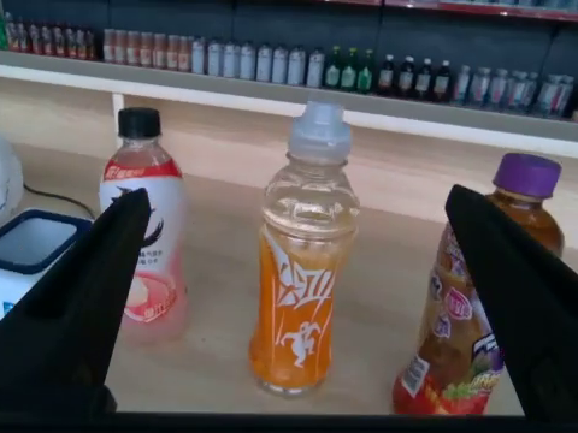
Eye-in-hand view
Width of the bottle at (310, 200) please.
5.9 centimeters
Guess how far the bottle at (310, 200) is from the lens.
24.9 centimeters
